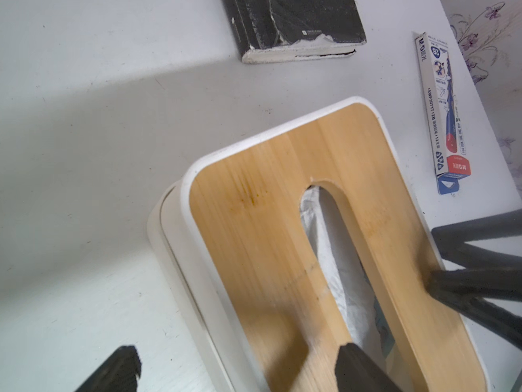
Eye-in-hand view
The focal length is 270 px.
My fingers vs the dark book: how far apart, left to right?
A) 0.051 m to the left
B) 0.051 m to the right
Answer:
B) 0.051 m to the right
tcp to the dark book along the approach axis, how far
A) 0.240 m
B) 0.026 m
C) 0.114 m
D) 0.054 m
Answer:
A) 0.240 m
